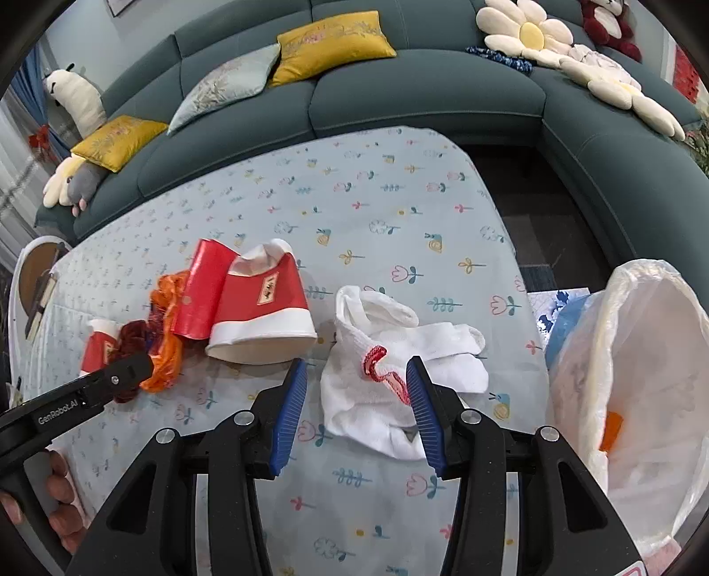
Find the real distance, not the image one, between the teal sectional sofa at pixel (399, 98) and the point at (484, 118). [meters] Answer in JSON.

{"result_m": 0.245}

Find the real distance, not the image one, between the point at (177, 307) and the point at (413, 517). [meters] Answer in JSON.

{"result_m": 0.228}

Find the real distance, not the image one, between the point at (355, 392) and the point at (337, 532). [meters] Answer in JSON.

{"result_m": 0.098}

Find the real distance, not the image one, between the point at (207, 385) and the point at (425, 72). [meters] Answer in JSON.

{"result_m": 0.837}

Range to the teal sectional sofa at pixel (399, 98) (meters)? Answer in JSON.

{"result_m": 0.567}

Range to the point at (337, 532) (meters)? Answer in JSON.

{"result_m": 0.126}

Can you tell how far the point at (355, 392) is from the camera (meters)? Answer in JSON.

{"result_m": 0.163}

What's the camera depth reading for the point at (484, 118) (meters)? Answer in JSON.

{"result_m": 0.581}

